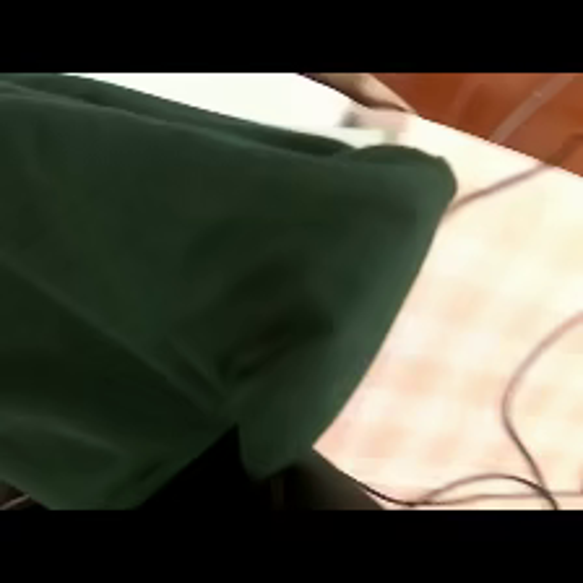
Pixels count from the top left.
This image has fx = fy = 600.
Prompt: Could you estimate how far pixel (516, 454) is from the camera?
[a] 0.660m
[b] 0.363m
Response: [a] 0.660m

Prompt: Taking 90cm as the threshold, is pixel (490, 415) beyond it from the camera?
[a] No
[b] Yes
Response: [a] No

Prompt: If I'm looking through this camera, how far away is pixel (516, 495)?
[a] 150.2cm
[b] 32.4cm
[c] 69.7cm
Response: [c] 69.7cm

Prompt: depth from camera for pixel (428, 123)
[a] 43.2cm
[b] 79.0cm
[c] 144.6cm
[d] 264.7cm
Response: [a] 43.2cm

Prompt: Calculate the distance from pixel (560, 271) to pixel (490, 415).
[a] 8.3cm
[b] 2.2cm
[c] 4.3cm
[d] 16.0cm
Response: [d] 16.0cm

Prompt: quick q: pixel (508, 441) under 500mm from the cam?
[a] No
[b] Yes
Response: [a] No

